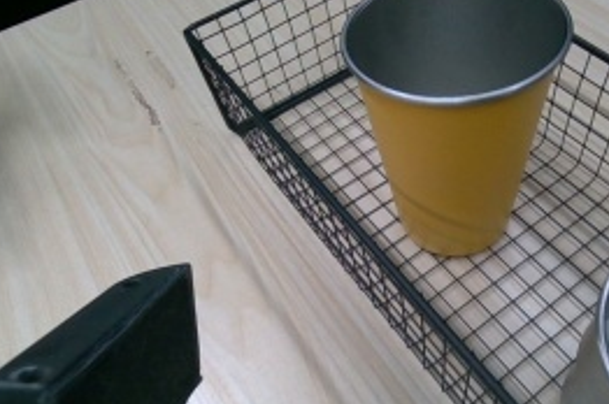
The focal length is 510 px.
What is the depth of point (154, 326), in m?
0.074
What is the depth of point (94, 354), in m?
0.062
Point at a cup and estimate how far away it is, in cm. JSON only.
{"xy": [459, 35], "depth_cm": 23.1}
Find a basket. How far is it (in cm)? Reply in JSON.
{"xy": [287, 101], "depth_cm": 33.8}
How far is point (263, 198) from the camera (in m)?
0.299
